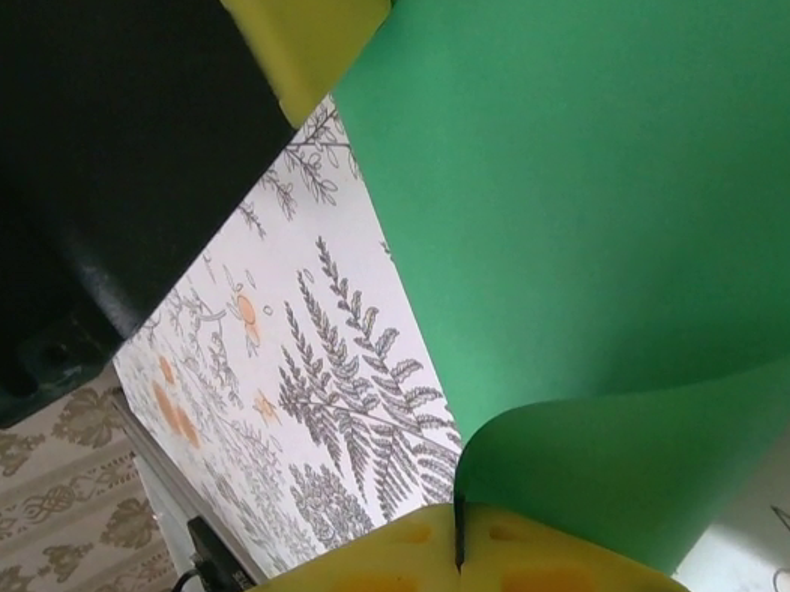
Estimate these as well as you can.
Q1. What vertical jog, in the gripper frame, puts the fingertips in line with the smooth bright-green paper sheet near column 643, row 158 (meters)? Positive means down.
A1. -0.057

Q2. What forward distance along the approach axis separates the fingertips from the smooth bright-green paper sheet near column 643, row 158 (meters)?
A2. 0.009

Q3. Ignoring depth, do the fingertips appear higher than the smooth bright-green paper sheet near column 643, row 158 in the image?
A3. no

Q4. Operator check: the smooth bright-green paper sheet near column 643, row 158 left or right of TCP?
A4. right

